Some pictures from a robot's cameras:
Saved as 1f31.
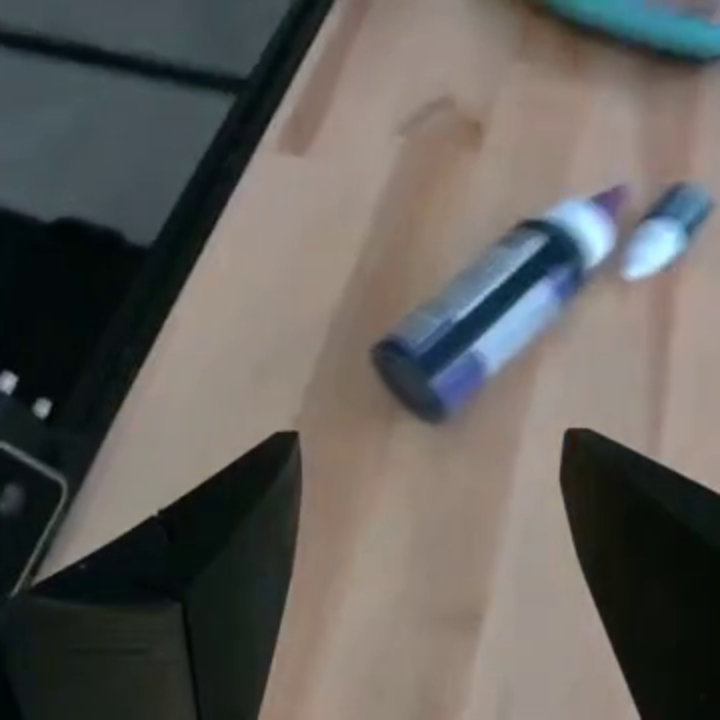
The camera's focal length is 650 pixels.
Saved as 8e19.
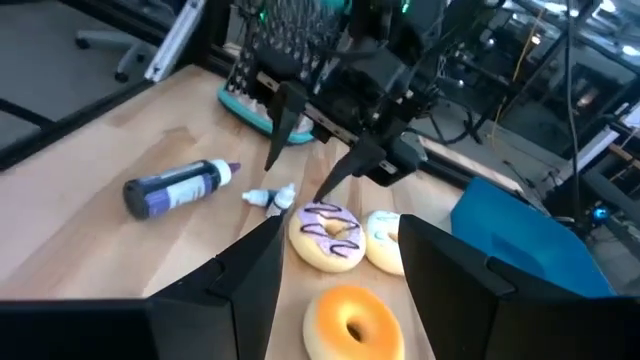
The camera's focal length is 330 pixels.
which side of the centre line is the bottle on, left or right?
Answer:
left
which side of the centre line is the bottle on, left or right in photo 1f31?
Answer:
right
